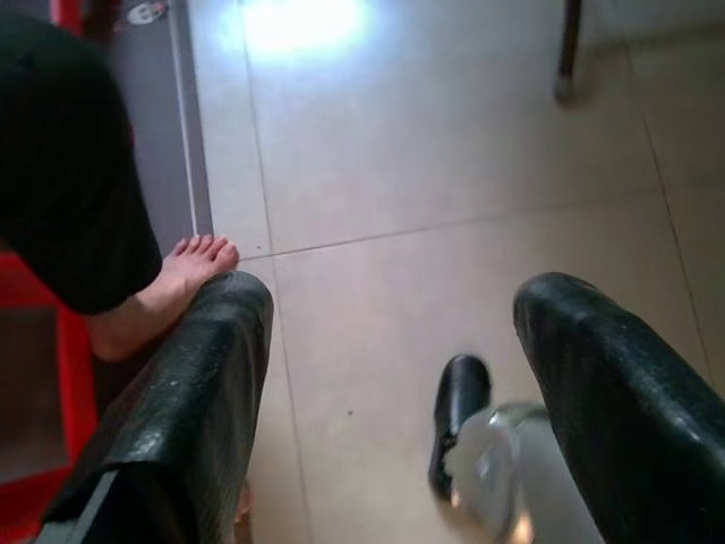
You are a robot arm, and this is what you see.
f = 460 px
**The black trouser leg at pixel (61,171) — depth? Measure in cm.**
Maybe 34.6 cm.

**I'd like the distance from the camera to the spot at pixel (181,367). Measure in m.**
About 0.064 m from the camera.

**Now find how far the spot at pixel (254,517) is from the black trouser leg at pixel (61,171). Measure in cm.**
About 51.2 cm.

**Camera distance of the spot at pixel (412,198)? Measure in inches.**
Its depth is about 27.3 in.

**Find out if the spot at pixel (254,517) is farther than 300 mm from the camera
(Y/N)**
Y.

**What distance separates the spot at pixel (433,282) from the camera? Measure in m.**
The spot at pixel (433,282) sits about 0.672 m away.

